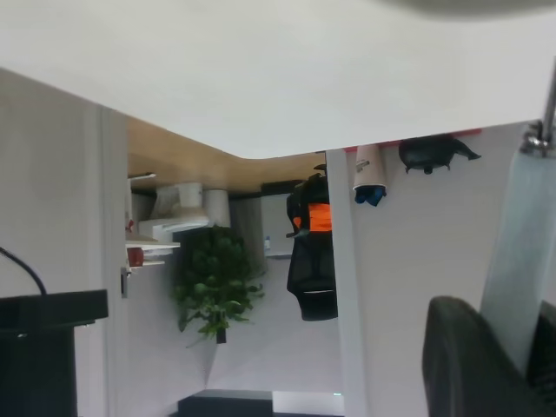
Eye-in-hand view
1. Tell me the distance between the camera and the spot at x=93, y=389.
2.18 m.
2. The spot at x=188, y=340 is how far from the camera?
7.28 m.
3. Find the distance between the spot at x=359, y=398 and the spot at x=188, y=340.
5.82 m.
4. Please tell me the depth of the spot at x=359, y=398 as seen from the camera.
1.78 m.
5. The spot at x=346, y=301 is how far from the camera?
1.83 m.
6. please estimate depth for the spot at x=473, y=73
0.43 m.
